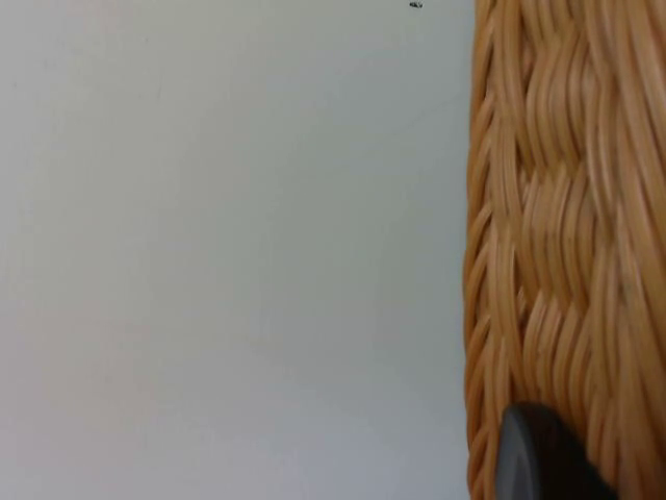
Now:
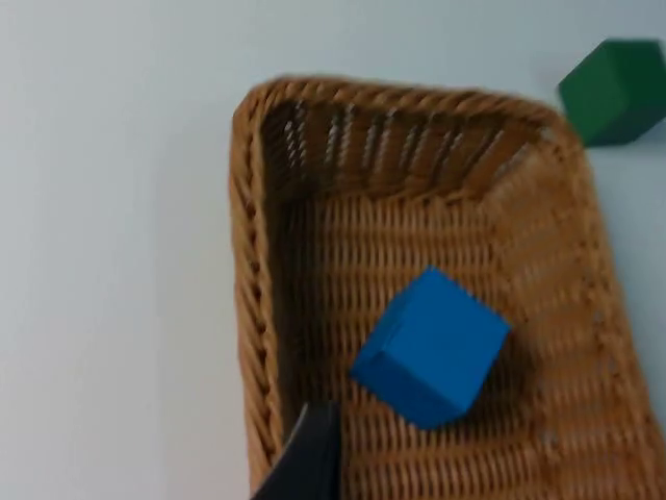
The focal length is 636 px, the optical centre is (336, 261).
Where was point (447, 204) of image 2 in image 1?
out of view
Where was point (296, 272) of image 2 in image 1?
out of view
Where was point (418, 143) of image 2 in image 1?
out of view
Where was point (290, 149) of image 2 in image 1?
out of view
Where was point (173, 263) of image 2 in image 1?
out of view
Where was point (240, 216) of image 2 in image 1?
out of view
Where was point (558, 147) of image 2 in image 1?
out of view
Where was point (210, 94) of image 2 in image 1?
out of view
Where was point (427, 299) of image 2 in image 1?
out of view
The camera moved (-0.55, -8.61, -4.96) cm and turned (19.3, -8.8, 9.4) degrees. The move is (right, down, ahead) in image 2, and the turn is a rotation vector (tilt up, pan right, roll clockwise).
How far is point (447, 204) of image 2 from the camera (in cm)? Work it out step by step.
Match in image 1: out of view, so can't triangulate
Depth by eye: about 39.9 cm
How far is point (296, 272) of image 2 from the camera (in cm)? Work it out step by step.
Match in image 1: out of view, so can't triangulate
Depth by eye: about 35.1 cm
